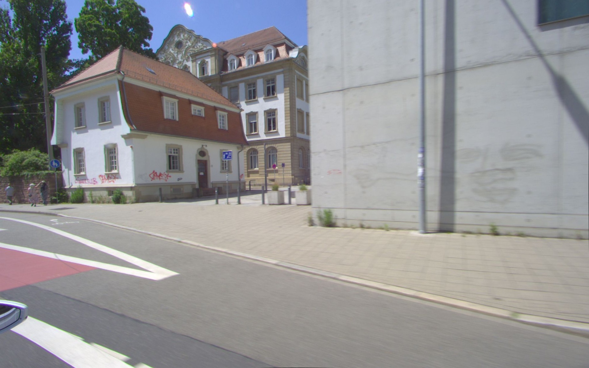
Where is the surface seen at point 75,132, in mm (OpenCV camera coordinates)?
(-16304, -4079, 22367)

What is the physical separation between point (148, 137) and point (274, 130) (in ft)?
93.7

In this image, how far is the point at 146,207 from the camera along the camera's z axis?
1671 cm

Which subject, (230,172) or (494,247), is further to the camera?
(230,172)

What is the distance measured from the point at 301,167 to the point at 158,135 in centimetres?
2311

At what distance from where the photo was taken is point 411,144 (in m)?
7.75

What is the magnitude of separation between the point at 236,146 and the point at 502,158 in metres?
23.0

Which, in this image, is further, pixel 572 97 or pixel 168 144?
pixel 168 144

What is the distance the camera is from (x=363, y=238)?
7.44 metres

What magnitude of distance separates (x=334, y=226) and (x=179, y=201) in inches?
553

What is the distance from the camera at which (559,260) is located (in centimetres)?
515

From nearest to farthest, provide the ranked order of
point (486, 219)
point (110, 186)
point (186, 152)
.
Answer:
point (486, 219)
point (110, 186)
point (186, 152)

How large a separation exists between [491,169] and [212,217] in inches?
376

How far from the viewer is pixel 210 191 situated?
79.9 feet

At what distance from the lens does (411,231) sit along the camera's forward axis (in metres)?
7.84

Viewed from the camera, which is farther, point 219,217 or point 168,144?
point 168,144

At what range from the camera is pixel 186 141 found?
75.2ft

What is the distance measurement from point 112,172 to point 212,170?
7404 mm

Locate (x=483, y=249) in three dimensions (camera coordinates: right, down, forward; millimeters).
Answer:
(3767, 1143, 6008)

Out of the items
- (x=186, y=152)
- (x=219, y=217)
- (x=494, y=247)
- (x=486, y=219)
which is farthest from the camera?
(x=186, y=152)

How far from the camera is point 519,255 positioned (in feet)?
18.1

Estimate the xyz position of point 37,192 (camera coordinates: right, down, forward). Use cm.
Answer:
(-1826, 18, 2140)

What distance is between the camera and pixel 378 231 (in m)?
8.09
